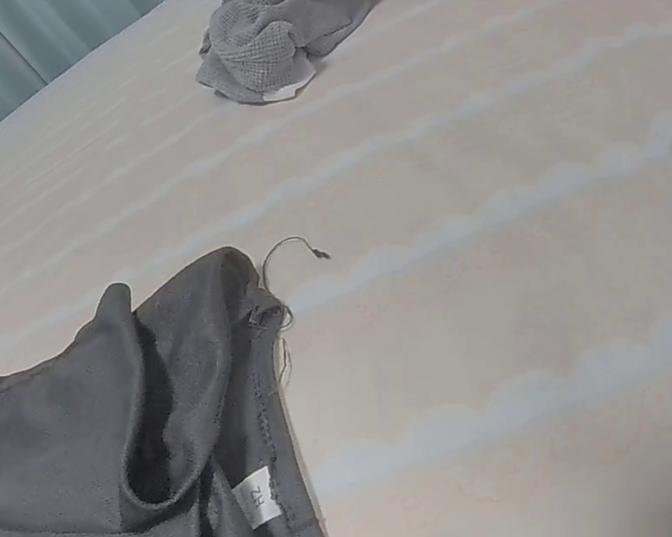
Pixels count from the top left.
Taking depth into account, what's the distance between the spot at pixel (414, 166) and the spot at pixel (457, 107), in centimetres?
Just about 5.1 centimetres.
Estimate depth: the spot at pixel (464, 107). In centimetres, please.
Looks like 24.8 centimetres.
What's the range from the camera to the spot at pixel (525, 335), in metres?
Maybe 0.153 metres.
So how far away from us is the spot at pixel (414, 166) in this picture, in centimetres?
Around 22.9 centimetres.
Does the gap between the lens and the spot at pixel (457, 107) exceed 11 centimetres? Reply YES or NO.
YES
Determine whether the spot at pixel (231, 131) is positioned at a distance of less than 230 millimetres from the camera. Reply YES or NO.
NO
